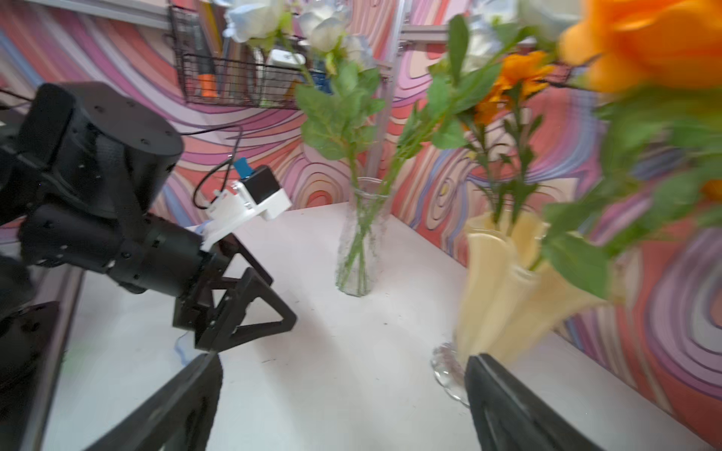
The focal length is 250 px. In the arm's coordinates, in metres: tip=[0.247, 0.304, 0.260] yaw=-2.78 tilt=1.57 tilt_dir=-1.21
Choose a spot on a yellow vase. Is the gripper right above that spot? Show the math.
Yellow vase: at (504, 296)
Going straight down, the gripper lands: below the picture
Error right in the picture ≈ 0.172 m
Error up in the picture ≈ 0.138 m
Picture right, in the arm's axes = (cos(yaw), sin(yaw)) = (cos(-2.78), sin(-2.78)) = (-0.935, -0.354)
Picture up, in the arm's axes = (-sin(yaw), cos(yaw)) = (0.354, -0.935)
Move = error right × picture right + error up × picture up = 0.172 × (-0.935, -0.354) + 0.138 × (0.354, -0.935) = (-0.112, -0.190) m
Goal = tip + move = (0.247, 0.304) + (-0.112, -0.190) = (0.135, 0.114) m
Length of the move = √((-0.112)² + (-0.190)²) = 0.221 m
Lined up (within 0.02 m)? 0.221 ≥ 0.02, so no
